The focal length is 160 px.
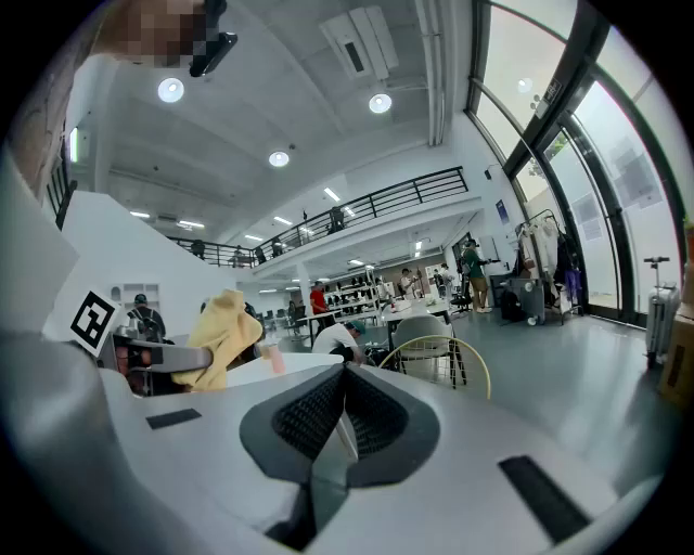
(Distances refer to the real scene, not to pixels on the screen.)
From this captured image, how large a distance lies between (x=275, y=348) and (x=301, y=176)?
230.75 inches

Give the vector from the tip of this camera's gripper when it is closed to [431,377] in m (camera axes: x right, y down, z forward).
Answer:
(0.880, 0.949, 1.335)

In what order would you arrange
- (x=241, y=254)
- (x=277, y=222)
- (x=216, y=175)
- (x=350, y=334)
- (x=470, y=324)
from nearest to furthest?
(x=350, y=334) < (x=470, y=324) < (x=216, y=175) < (x=241, y=254) < (x=277, y=222)

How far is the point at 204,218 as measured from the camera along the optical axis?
545.2 centimetres

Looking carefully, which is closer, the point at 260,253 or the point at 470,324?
the point at 470,324

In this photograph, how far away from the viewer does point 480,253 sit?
3294 millimetres

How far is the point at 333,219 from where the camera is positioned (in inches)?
183.27

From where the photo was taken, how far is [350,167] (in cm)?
447.3

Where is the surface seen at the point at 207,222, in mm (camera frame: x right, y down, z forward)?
(-6174, -2603, 5739)

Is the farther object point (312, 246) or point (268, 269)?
point (268, 269)

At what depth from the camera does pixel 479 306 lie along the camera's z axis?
332.2 cm

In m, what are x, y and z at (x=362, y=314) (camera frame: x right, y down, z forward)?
(0.448, 0.947, 4.516)

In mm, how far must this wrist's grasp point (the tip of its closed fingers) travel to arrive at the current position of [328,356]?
773

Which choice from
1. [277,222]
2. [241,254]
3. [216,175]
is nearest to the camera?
[216,175]

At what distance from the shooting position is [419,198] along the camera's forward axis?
3805 millimetres

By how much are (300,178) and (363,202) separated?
245.7 centimetres

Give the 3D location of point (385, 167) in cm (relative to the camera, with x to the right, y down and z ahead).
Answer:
(115.9, -341.1, 425.0)

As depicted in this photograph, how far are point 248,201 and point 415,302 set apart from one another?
694.5 cm

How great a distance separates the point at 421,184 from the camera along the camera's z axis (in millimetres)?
3770

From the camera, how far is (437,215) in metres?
3.484

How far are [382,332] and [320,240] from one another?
2936mm

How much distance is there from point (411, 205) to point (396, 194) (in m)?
0.527

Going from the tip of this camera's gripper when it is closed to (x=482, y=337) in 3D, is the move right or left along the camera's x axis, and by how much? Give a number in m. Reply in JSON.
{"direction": "right", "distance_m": 2.012}

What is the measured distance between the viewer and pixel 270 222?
671.4 cm

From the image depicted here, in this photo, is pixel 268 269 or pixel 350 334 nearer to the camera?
pixel 350 334

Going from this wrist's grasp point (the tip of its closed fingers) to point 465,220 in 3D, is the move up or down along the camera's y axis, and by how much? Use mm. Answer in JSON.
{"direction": "up", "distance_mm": 1913}

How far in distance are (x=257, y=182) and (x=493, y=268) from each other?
7523 mm
